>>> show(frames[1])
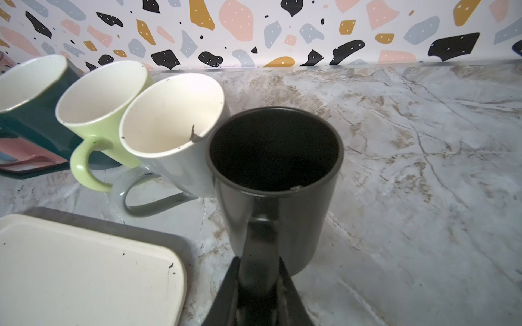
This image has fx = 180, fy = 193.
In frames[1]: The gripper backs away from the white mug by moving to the right.
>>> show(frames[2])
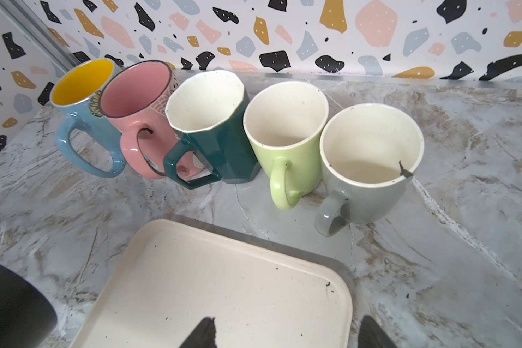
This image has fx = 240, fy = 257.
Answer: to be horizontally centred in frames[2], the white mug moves left.
